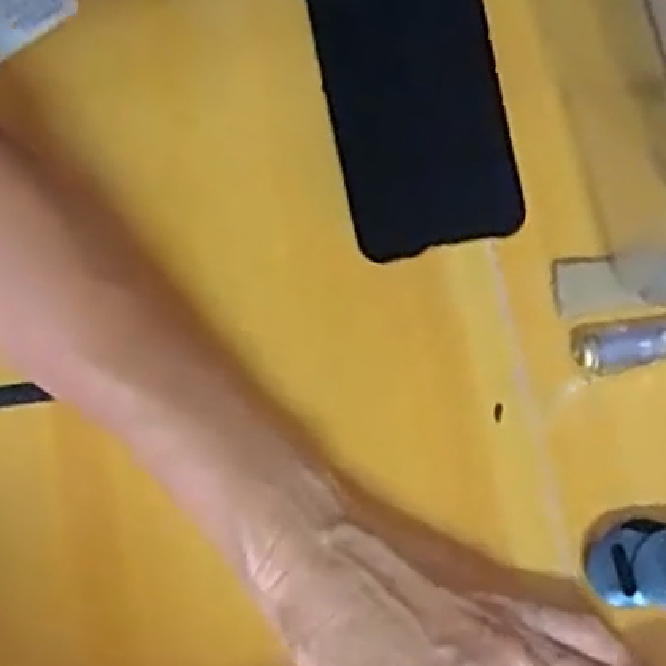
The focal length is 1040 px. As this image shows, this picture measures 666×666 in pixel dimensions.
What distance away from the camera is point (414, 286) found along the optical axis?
401mm

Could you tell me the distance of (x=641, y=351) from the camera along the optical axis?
1.282ft

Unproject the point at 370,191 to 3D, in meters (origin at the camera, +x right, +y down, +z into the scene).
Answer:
(0.016, -0.060, 0.448)

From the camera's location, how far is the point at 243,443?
0.344 metres

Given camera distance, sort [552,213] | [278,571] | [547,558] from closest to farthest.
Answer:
[278,571], [547,558], [552,213]

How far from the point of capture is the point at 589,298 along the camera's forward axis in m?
0.400

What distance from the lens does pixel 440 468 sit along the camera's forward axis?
0.384 meters

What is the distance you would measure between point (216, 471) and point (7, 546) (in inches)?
4.22

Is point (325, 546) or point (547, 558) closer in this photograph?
point (325, 546)

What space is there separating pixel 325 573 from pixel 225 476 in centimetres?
4.5

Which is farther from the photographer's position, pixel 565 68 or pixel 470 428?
pixel 565 68

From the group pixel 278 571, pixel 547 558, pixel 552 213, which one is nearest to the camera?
pixel 278 571

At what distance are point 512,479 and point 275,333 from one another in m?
0.105

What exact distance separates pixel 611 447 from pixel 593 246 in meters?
0.080

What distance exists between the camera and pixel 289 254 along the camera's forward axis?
1.316ft

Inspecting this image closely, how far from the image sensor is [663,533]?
1.207 feet

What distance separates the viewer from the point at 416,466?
15.11 inches

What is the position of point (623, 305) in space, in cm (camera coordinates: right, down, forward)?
(11.2, -1.0, 39.5)

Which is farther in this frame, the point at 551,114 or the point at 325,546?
the point at 551,114

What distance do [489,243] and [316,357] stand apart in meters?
0.082

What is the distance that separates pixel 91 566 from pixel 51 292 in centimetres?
11.7

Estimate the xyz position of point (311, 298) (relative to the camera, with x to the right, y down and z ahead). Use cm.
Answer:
(-0.8, -1.3, 39.6)

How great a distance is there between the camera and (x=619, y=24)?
431 mm
